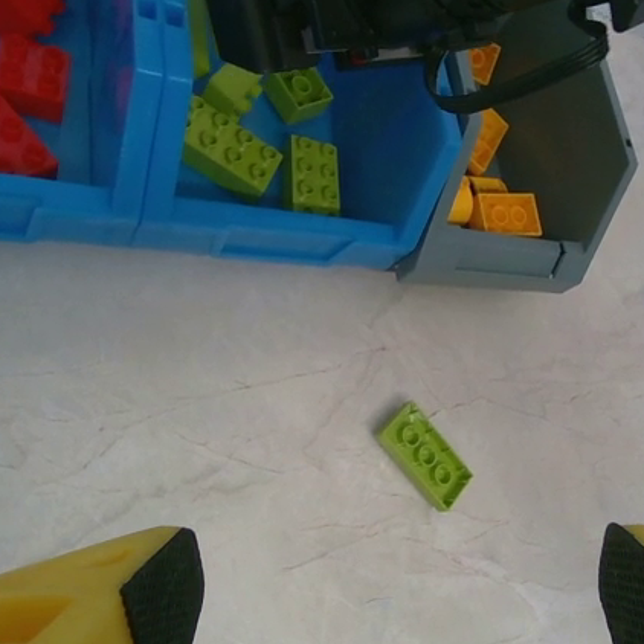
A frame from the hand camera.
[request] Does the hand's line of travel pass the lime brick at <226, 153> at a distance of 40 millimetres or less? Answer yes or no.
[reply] No.
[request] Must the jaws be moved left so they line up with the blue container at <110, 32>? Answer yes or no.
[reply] Yes.
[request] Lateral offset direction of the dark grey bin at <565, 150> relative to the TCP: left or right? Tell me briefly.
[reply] I'm going with right.
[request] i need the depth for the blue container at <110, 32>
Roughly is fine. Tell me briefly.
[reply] Approximately 279 millimetres.
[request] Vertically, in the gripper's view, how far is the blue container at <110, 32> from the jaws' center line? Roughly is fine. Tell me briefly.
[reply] Move 76 millimetres up.
